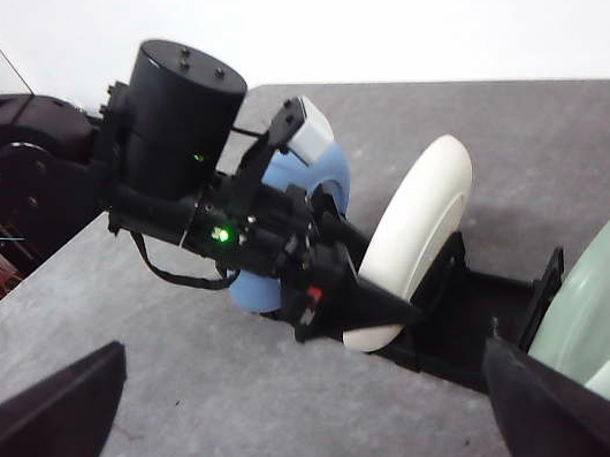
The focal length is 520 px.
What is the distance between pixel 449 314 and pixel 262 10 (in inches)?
27.86

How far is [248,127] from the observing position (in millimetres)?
990

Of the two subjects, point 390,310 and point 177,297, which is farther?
point 177,297

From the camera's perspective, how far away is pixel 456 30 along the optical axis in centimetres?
76.6

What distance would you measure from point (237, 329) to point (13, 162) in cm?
34.0

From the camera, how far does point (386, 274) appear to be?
35.7 centimetres

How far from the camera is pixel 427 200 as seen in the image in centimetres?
36.1

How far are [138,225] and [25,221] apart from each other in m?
0.068

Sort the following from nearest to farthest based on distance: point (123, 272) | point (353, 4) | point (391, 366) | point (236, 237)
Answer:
point (236, 237) < point (391, 366) < point (123, 272) < point (353, 4)

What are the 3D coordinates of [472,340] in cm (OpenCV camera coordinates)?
(14.9, 9.9, 46.3)

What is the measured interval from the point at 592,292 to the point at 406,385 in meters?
0.170

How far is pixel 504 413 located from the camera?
0.364 feet

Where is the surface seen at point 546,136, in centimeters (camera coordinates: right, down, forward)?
(29.4, -11.2, 63.7)

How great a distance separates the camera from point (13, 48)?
5.725ft

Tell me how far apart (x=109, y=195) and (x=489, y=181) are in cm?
45.0

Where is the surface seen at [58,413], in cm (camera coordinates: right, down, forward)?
(-4.3, 3.2, 9.1)

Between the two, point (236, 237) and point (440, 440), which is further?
point (440, 440)

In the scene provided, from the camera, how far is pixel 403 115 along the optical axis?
31.60 inches

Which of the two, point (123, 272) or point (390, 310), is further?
point (123, 272)

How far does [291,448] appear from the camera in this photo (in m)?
0.456

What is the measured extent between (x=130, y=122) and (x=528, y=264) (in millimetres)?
393

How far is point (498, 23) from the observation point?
2.367 feet

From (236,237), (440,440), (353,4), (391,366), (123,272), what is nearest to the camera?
(236,237)
